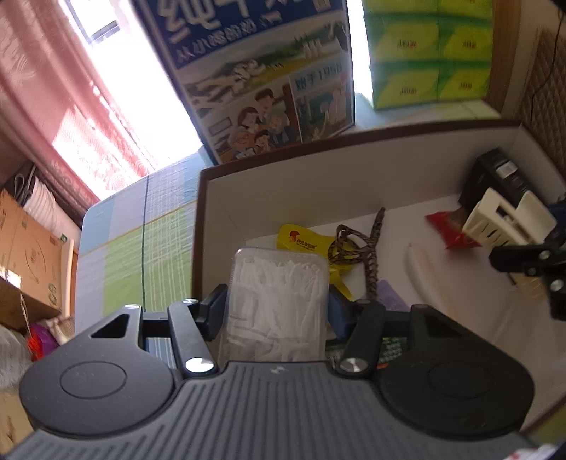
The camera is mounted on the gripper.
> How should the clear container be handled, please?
Grip it gently and keep it level
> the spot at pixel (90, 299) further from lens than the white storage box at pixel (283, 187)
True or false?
True.
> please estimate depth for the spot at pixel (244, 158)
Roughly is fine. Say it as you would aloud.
Two hundred eleven millimetres.
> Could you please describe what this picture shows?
A gripper's dark fingers hold a clear-looking container over an open white box with assorted small items inside, near a curtained window.
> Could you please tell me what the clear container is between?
The dark gripper fingers
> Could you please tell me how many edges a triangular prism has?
A triangular prism has nine edges.
